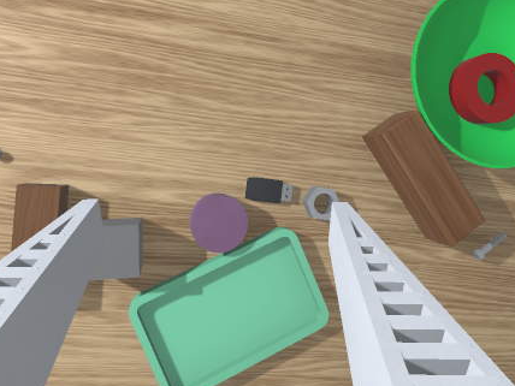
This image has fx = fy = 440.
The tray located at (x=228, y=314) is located 9.8 inches from the end effector's fingertips.
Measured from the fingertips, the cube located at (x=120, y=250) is 7.9 inches away.
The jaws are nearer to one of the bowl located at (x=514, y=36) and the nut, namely the nut.
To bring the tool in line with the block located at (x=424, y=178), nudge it right.
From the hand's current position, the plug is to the right.
